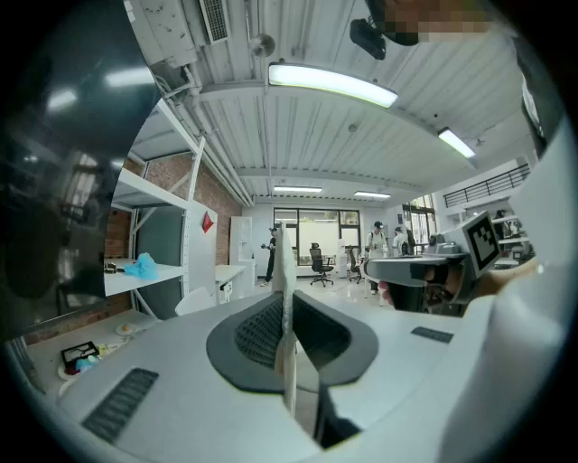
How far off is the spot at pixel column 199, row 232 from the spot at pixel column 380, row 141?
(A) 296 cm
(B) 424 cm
A
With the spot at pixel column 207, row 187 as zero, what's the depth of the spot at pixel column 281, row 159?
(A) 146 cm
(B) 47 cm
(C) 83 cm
B
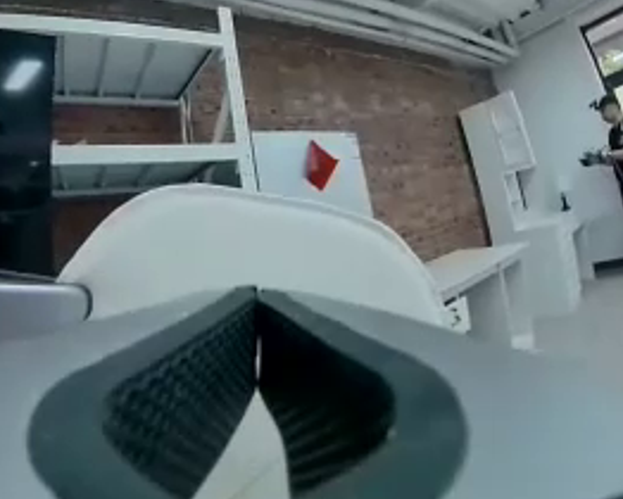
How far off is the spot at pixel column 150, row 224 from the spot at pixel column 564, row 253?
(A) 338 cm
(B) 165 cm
A
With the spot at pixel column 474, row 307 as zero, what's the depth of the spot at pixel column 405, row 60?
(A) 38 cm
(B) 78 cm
A
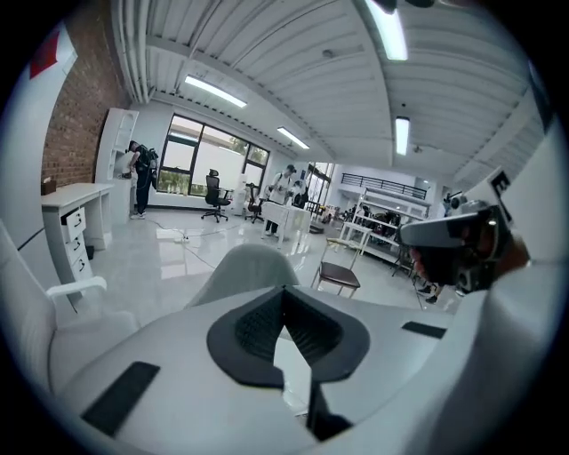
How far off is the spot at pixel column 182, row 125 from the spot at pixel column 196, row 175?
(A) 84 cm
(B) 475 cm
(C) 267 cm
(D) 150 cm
D
